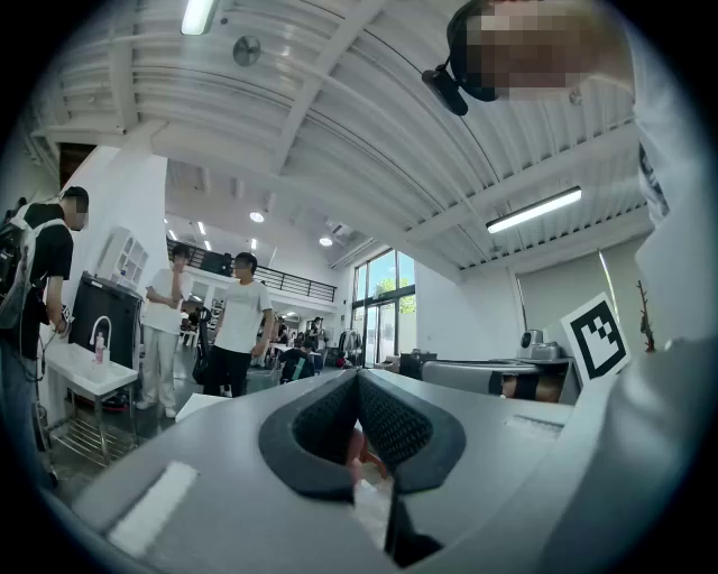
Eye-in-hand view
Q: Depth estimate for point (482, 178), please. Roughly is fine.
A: 137 centimetres
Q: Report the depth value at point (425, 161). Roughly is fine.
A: 134 centimetres
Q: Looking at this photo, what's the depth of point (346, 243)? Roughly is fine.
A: 736 centimetres
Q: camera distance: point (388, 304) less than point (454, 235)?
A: no
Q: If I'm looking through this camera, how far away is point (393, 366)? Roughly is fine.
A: 404 centimetres
